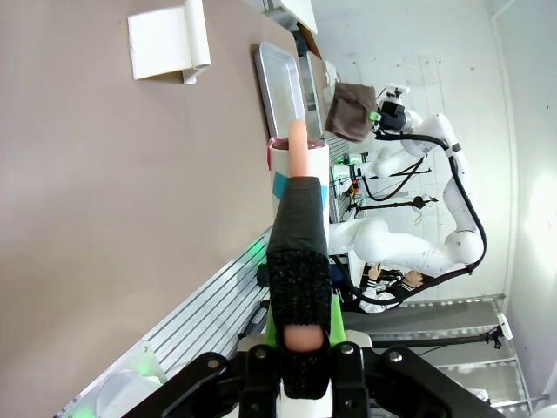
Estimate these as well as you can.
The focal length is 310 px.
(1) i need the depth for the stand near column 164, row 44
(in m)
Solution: From the viewpoint of this photo, the stand near column 164, row 44 is 0.370m away.
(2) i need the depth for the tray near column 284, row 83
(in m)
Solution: From the viewpoint of this photo, the tray near column 284, row 83 is 0.919m away.
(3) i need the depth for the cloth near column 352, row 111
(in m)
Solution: From the viewpoint of this photo, the cloth near column 352, row 111 is 0.802m away.
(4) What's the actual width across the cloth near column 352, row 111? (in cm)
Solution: The span of the cloth near column 352, row 111 from edge to edge is 11.0cm.
